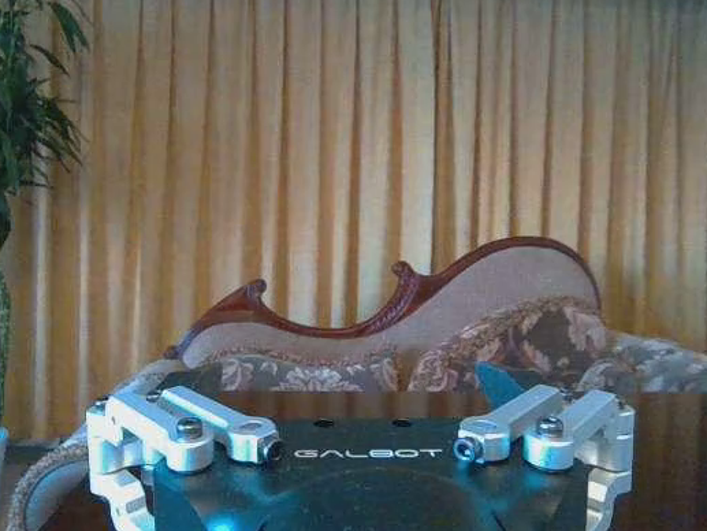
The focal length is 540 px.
the table at pixel column 691, row 461 depth from viewpoint (m): 0.68
less depth (the spot at column 406, row 45 vs the sofa at pixel column 431, row 325): sofa at pixel column 431, row 325
how much farther the spot at column 435, row 66 is than the spot at column 272, row 325 (m): 0.59
distant one of the spot at column 60, row 292, the spot at column 628, row 231: spot at column 628, row 231
viewer distance to the spot at column 539, row 316 (m): 1.91
the spot at column 278, row 169 observed depth (m): 2.57
real distance the sofa at pixel column 431, row 325 to the table at pixel column 691, row 461 (m): 1.42
dist the spot at column 60, row 292 to the spot at column 539, row 316 (m): 2.10
